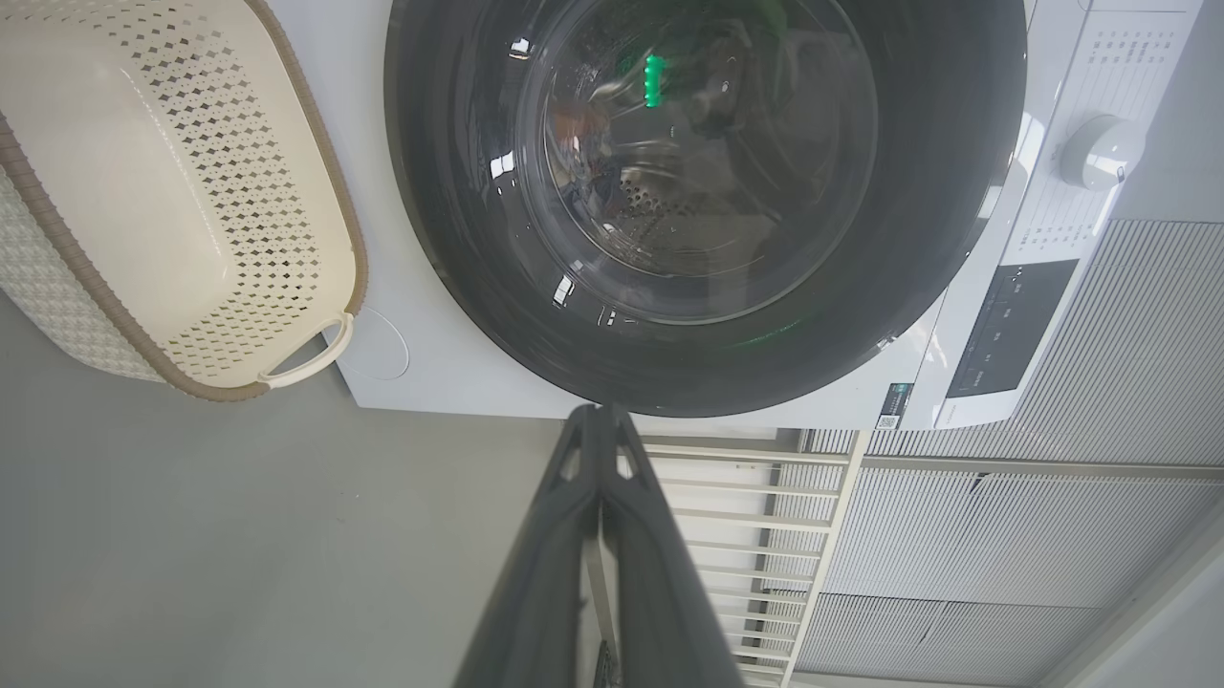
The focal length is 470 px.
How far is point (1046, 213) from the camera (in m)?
0.363
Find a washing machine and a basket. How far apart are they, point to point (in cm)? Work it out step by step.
Washing machine: at (732, 211), depth ~ 41.4 cm
Basket: at (185, 251), depth ~ 40.2 cm
Offset in the image plane ~ 49.2 cm
Depth offset = 41.4 - 40.2 = 1.2 cm
Total distance = sqrt(offset in the image plane**2 + depth offset**2) = sqrt(49.2**2 + 1.2**2) = 49.2 cm
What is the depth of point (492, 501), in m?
1.071
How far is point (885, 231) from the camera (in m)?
0.365
